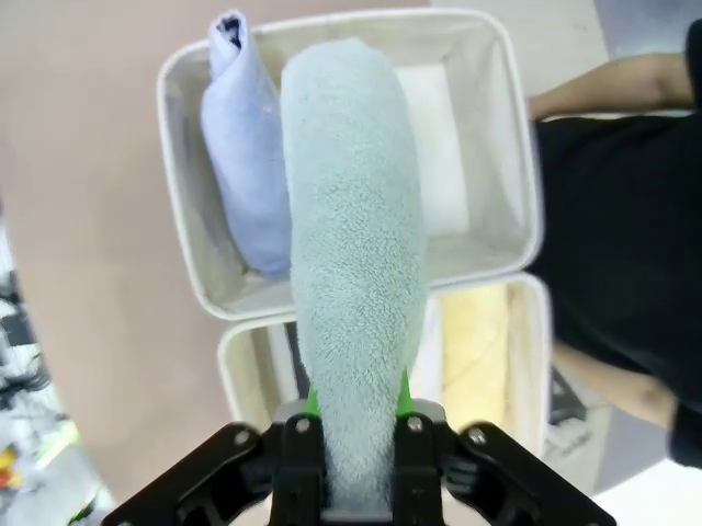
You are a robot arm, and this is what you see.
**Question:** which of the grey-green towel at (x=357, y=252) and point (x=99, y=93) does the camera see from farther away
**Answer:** point (x=99, y=93)

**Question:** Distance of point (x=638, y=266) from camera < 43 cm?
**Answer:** yes

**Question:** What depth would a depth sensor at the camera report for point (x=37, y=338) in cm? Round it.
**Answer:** approximately 43 cm

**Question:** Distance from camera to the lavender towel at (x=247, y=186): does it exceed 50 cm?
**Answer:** no

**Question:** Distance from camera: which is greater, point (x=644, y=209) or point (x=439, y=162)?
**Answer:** point (x=439, y=162)

